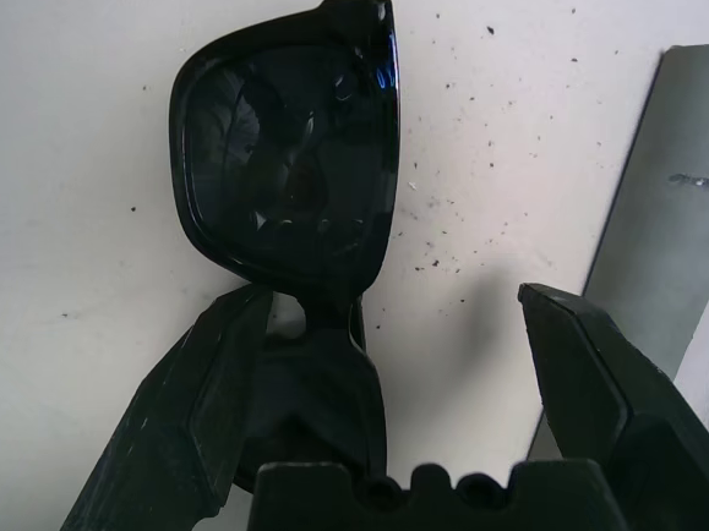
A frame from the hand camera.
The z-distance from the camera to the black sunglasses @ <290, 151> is 4.1 inches.
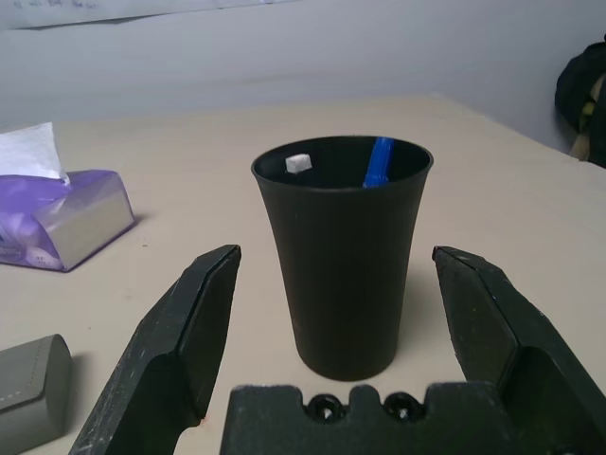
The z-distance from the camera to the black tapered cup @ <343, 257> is 6.1 inches.
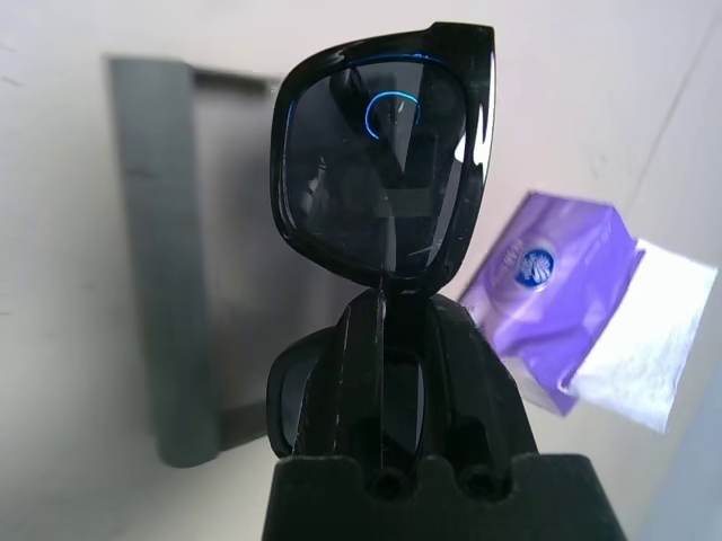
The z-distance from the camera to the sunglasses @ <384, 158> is 4.4 inches.
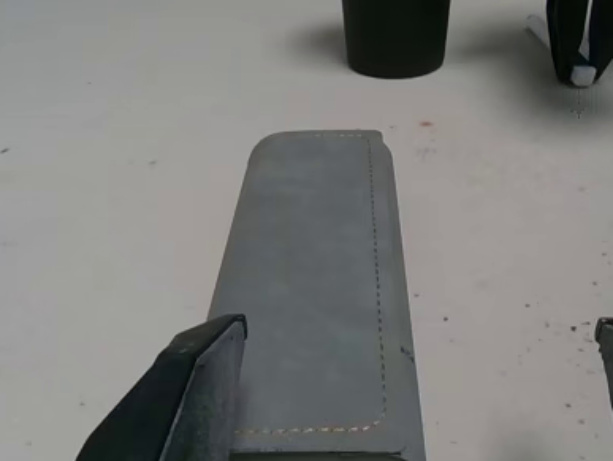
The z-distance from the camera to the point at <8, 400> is 7.3 inches.
